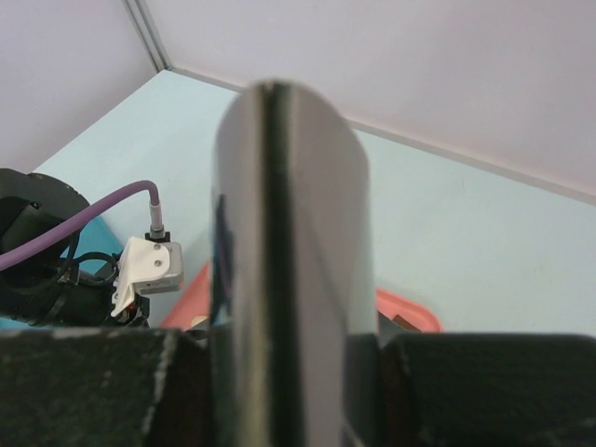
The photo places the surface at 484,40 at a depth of 438 mm.
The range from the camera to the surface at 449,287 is 445 mm.
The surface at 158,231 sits 337 mm from the camera.
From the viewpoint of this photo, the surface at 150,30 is 761 mm away.
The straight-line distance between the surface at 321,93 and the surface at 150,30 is 417 mm.
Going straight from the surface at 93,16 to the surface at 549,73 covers 762 mm.
